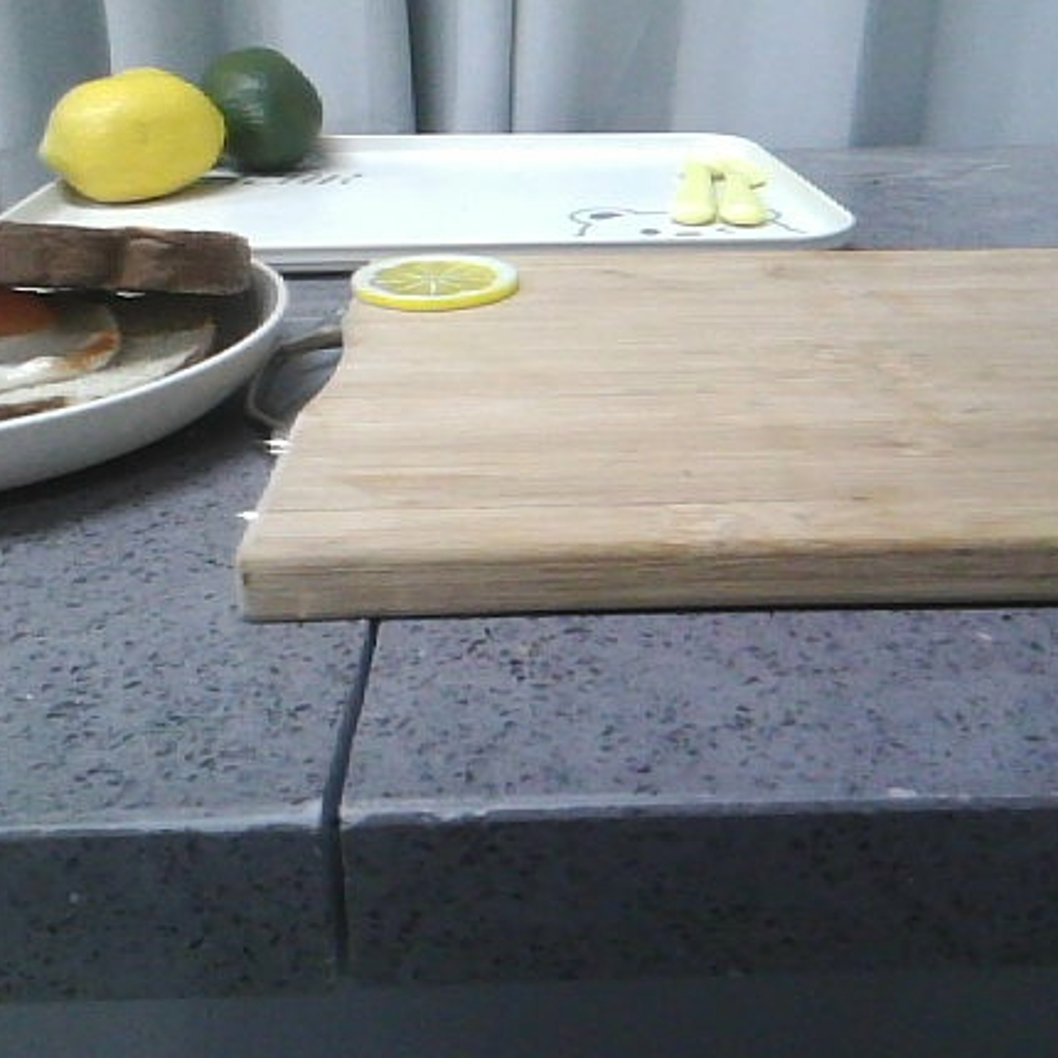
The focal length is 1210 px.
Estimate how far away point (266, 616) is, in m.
0.255
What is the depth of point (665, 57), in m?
0.835
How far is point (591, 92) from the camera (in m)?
0.804
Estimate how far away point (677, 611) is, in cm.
26.0
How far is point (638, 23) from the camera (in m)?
0.812
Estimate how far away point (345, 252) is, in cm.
49.2
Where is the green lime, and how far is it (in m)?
(274, 111), 0.652 m
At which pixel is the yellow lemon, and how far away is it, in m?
(124, 136), 0.585 m
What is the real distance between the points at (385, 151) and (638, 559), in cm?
53.6
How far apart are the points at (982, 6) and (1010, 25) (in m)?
0.025
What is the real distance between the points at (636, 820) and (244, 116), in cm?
54.0
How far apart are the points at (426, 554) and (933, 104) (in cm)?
73.1
